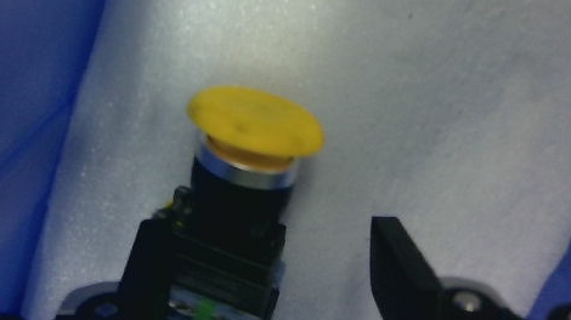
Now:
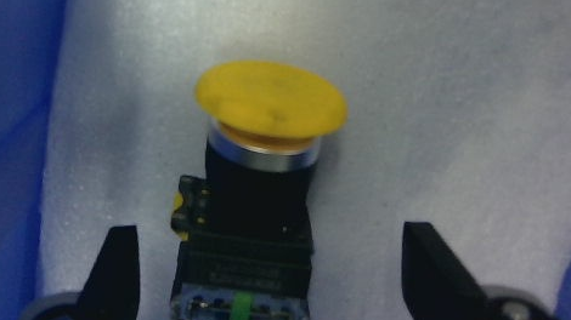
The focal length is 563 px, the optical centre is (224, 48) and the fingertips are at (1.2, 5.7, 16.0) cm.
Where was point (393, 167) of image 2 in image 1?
[379, 205]
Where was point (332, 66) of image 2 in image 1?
[337, 105]
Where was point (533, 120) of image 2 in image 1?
[512, 179]
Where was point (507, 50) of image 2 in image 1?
[497, 112]
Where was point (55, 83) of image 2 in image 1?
[81, 86]
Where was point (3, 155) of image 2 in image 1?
[31, 149]
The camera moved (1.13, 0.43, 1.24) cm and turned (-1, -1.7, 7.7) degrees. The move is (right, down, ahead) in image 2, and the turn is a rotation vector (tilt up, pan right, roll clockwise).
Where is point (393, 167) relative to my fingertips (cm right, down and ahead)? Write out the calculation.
Same point in image 1: (379, 205)
Lens distortion: small
Without the rotation = (379, 205) rotated by (1, 1.7, -7.7) degrees = (416, 173)
Shift in x = 416 − 393 = 23 px
Pixels from centre = 416 − 224 = 192 px
Depth = (focal length × move right − pixels from centre × move ahead) / shift = (563 × 1.13 − 192 × 1.24) / 23 = (636.19 − 238.08) / 23 = 398.11 / 23 = 17.3 cm
Right of the camera = (x − centre x) × depth / focal length = (393 − 224) × 17.3 / 563 = 5.2 cm
Down from the camera = (y − centre y) × depth / focal length = (167 − 48) × 17.3 / 563 = 3.7 cm
From the fingertips = (right, down, depth) − fingertips = (5.2, 3.7, 17.3) − (1.2, 5.7, 16.0) = (4.0, -2.0, 1.3) cm
Between the fingers? no
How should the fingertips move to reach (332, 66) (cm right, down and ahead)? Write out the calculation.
Same point in image 1: (337, 105)
Lens distortion: small
Without the rotation = (337, 105) rotated by (1, 1.7, -7.7) degrees = (360, 79)
Shift in x = 360 − 332 = 28 px
Pixels from centre = 360 − 224 = 136 px
Depth = (focal length × move right − pixels from centre × move ahead) / shift = (563 × 1.13 − 136 × 1.24) / 28 = (636.19 − 168.64) / 28 = 467.55 / 28 = 16.7 cm
Right of the camera = (x − centre x) × depth / focal length = (332 − 224) × 16.7 / 563 = 3.2 cm
Down from the camera = (y − centre y) × depth / focal length = (66 − 48) × 16.7 / 563 = 0.5 cm
From the fingertips = (right, down, depth) − fingertips = (3.2, 0.5, 16.7) − (1.2, 5.7, 16.0) = (2.0, -5.2, 0.7) cm
Between the fingers? no
